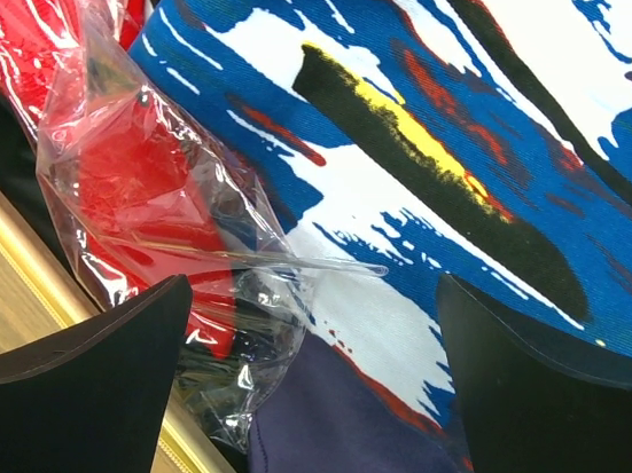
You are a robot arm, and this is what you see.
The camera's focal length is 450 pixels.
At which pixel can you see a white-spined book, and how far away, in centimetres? No white-spined book visible.
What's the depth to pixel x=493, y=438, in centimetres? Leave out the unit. 10.0
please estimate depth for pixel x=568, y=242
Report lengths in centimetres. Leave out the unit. 16.9
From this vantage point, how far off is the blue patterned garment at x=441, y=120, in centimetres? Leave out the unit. 18.1
